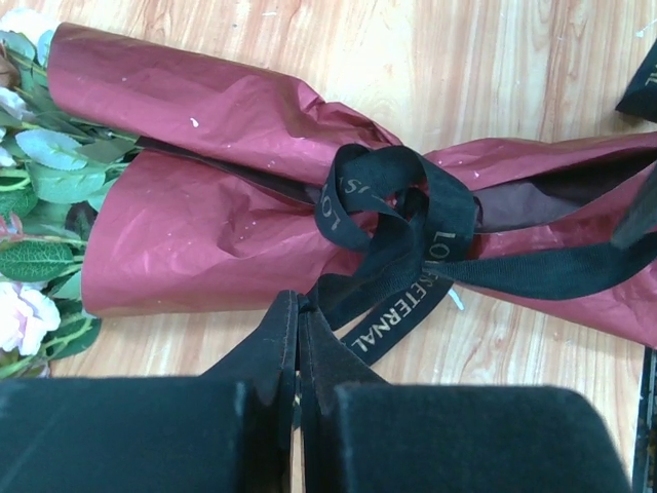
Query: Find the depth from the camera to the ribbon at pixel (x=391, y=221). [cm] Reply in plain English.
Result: The ribbon at pixel (x=391, y=221) lies at roughly 20.8cm from the camera.
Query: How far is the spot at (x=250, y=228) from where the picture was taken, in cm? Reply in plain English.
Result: The image puts the spot at (x=250, y=228) at a depth of 23.0cm.
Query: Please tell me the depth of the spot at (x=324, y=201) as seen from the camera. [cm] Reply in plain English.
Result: Relative to the camera, the spot at (x=324, y=201) sits at a depth of 21.6cm.
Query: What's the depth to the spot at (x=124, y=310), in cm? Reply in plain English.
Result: Looking through the camera, the spot at (x=124, y=310) is about 24.1cm away.
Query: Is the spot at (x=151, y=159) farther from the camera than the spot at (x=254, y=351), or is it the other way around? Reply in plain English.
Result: Checking the spot at (x=151, y=159) against the spot at (x=254, y=351), the farther from the camera turns out to be the spot at (x=151, y=159).
